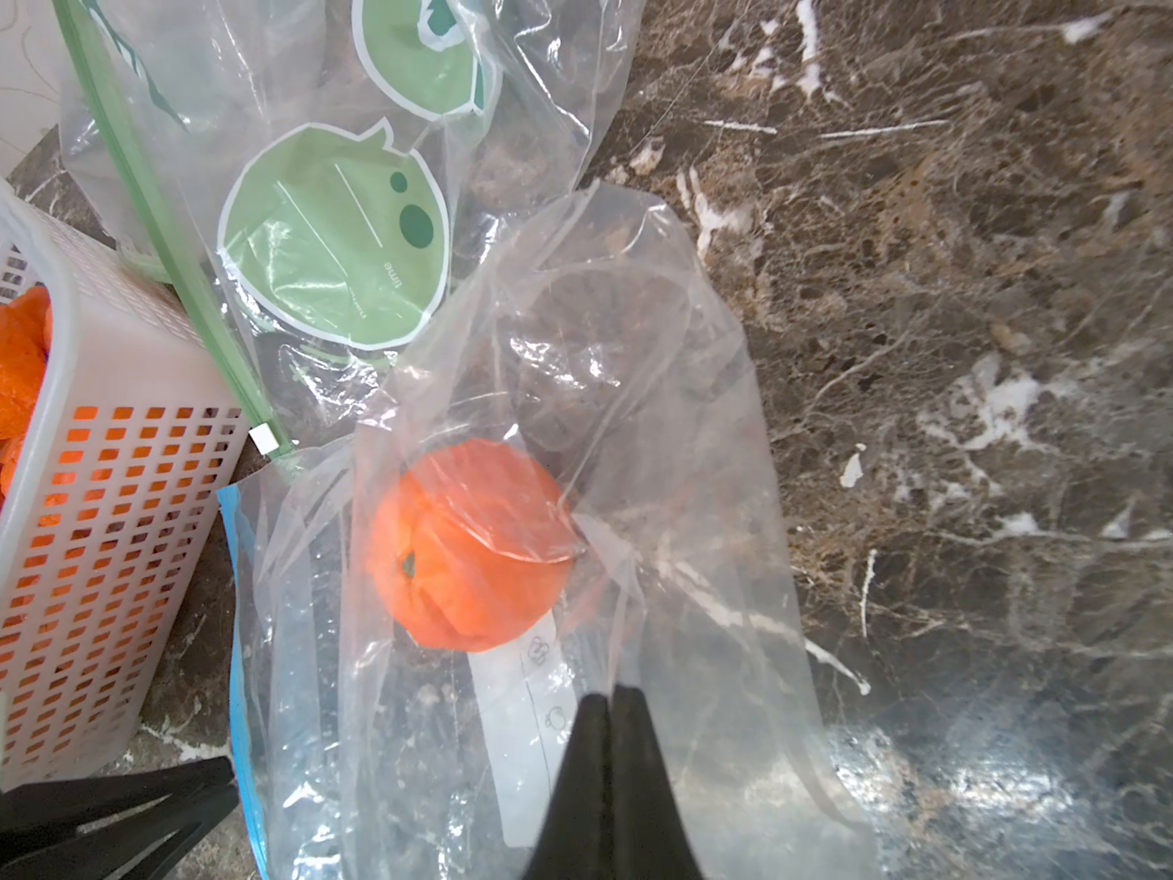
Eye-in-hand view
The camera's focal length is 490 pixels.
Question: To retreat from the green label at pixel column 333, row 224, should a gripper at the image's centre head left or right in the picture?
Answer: right

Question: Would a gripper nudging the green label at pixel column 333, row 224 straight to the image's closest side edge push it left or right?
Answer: left

